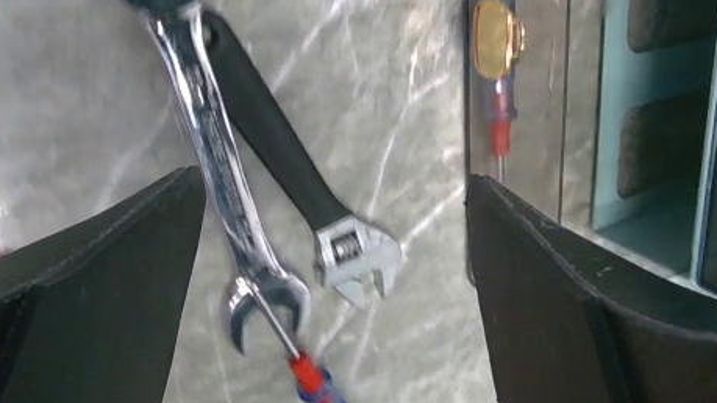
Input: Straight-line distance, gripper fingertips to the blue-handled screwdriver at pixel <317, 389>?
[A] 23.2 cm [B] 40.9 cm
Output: [A]
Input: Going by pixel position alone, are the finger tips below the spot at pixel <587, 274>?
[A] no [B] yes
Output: [A]
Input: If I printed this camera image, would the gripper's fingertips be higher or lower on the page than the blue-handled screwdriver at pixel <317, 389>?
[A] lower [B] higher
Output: [B]
